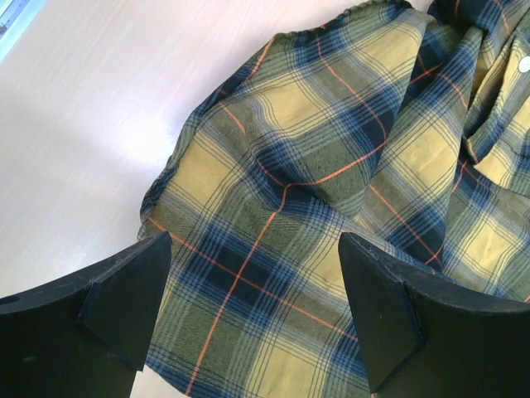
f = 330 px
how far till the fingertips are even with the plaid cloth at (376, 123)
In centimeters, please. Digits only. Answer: 12.4
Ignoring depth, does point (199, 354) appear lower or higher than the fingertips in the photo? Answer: lower
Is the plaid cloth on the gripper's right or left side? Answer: right
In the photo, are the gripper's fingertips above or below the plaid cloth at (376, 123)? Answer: below
